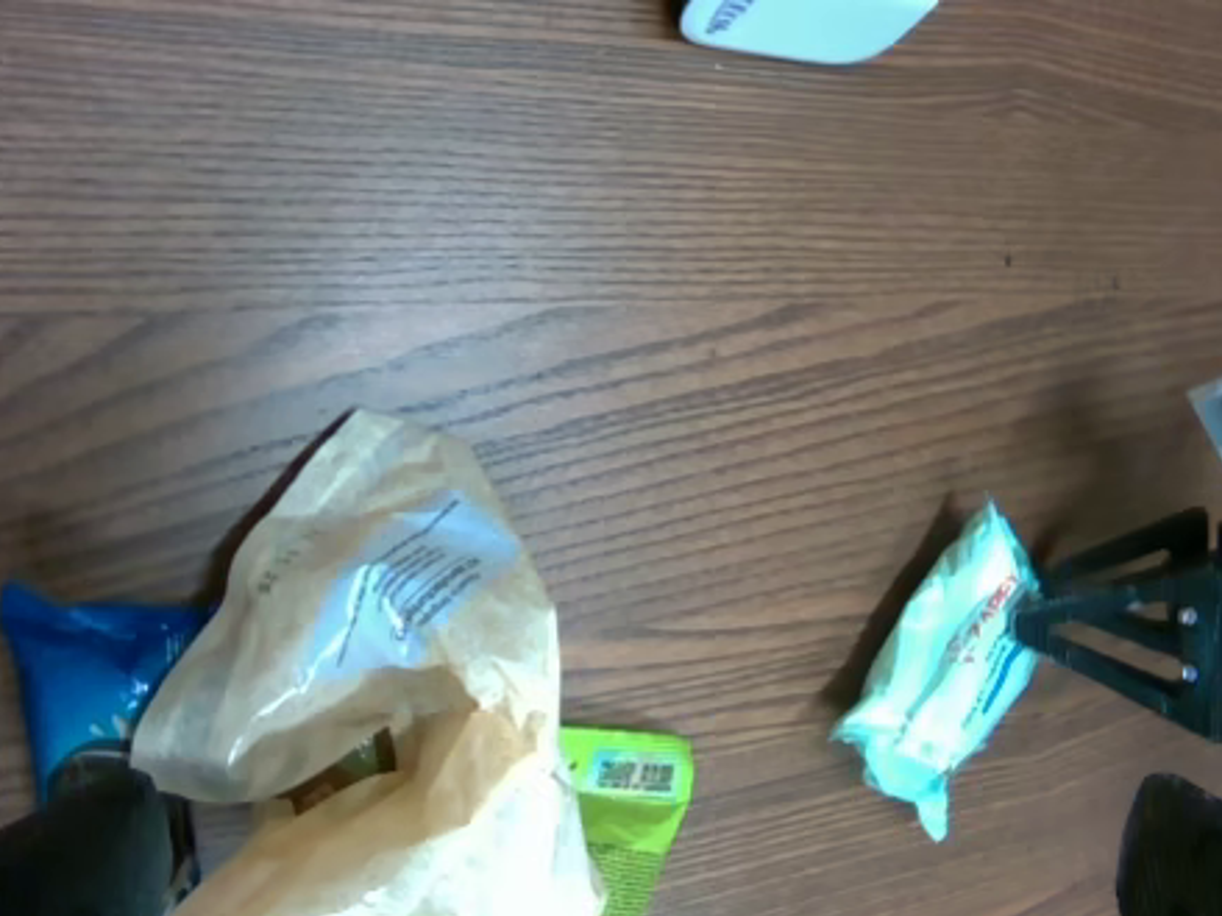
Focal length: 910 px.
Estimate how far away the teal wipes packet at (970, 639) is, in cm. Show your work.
Actual span ≈ 11.7 cm
Endpoints: (884, 792), (1021, 550)
Span in the image = √((1021 - 884)² + (792 - 550)²) = 278 px
Distance from the camera = focal length × actual span / span in the image = 910 × 11.7 / 278 = 38.3 cm
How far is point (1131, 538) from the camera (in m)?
0.39
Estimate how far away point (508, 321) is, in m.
0.32
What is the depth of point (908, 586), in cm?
39.1
